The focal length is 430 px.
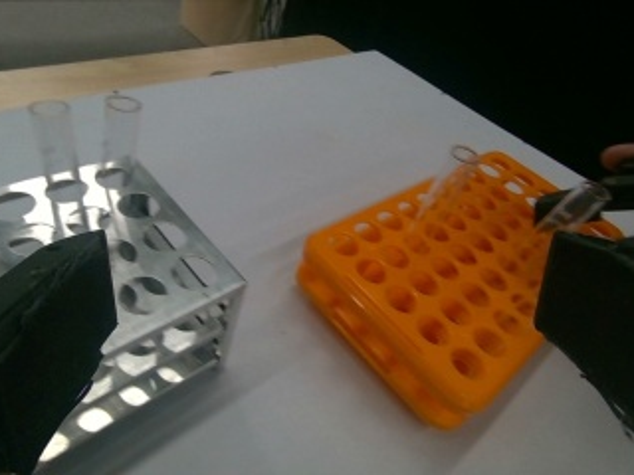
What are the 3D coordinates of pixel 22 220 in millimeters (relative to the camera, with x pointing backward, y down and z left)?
(-170, -7, 124)

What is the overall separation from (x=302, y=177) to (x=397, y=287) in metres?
0.164

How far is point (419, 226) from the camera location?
28.3 centimetres

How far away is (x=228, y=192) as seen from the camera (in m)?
0.331

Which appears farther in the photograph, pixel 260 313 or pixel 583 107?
pixel 583 107

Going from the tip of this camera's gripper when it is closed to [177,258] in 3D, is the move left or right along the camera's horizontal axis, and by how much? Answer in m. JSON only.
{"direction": "left", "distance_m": 0.060}

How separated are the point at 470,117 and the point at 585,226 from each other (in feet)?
0.824

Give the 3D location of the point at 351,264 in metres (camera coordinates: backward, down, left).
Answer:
(-0.243, 0.015, -0.019)

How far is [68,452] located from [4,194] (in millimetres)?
117

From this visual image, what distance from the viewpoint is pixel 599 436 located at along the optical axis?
27.1cm

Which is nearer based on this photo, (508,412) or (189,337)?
(189,337)

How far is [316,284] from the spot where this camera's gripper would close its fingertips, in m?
0.147

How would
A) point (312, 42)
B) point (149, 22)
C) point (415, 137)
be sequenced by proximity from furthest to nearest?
1. point (149, 22)
2. point (312, 42)
3. point (415, 137)

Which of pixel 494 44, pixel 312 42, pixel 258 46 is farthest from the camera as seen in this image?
pixel 494 44

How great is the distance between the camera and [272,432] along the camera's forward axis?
0.214 m

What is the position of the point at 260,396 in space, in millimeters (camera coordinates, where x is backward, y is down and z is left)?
(-226, 85, 30)

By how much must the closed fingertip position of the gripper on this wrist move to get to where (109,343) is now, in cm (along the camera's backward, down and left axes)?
(-3.0, 2.9, 7.2)

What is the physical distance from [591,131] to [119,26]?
2020 mm

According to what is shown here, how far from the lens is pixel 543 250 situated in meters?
0.303

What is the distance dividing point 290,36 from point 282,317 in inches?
57.17

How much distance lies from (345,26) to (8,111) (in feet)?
4.156

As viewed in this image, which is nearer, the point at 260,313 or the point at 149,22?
the point at 260,313

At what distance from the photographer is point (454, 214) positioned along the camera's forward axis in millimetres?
305

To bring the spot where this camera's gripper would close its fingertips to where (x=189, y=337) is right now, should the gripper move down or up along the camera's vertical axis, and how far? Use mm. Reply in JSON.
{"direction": "down", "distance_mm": 37}

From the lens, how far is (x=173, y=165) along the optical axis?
13.24 inches

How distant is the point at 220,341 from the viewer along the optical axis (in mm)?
207

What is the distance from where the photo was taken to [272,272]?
0.288 m
